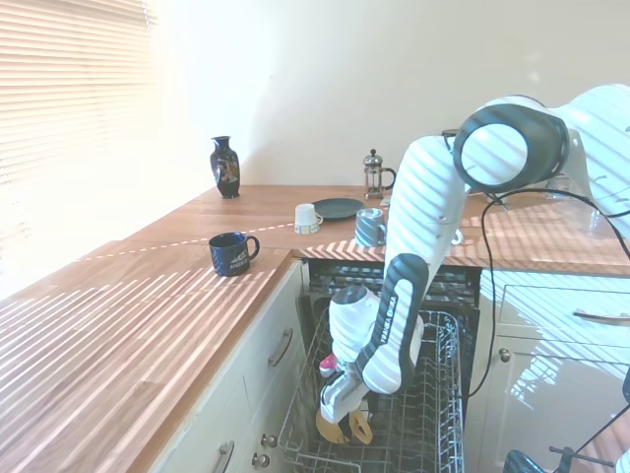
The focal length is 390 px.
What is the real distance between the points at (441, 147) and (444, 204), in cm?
8.2
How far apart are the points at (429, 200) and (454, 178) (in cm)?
4.5
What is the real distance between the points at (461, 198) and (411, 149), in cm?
10.3
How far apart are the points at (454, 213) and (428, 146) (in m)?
0.106
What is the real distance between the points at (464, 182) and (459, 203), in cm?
3.2
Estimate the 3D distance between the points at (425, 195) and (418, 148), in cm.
7.0
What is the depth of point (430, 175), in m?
0.557
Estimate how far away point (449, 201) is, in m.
0.567
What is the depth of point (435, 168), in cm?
55.2
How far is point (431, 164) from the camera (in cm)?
55.3
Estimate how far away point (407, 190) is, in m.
0.584
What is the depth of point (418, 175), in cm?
56.6
